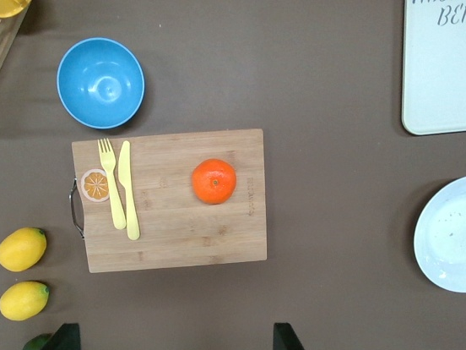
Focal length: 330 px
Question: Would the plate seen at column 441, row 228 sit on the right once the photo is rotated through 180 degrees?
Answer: No

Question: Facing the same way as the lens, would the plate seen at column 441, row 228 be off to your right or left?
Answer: Right

